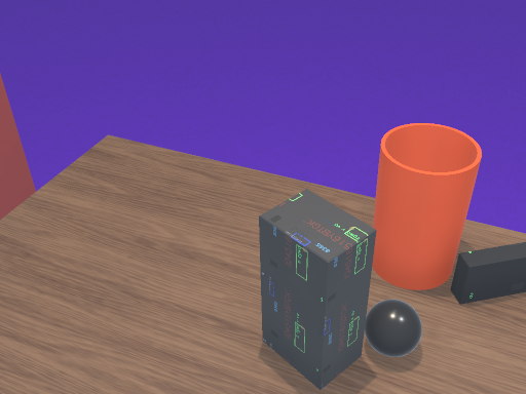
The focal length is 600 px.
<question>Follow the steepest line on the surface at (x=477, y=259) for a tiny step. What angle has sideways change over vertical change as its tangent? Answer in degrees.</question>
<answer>89°</answer>
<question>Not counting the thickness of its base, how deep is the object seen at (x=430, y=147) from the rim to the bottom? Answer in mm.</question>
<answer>116 millimeters</answer>
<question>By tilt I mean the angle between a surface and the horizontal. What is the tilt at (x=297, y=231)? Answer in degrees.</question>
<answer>0°</answer>
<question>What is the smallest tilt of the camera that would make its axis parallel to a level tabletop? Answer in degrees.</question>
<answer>36°</answer>
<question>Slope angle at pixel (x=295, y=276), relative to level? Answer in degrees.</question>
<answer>90°</answer>
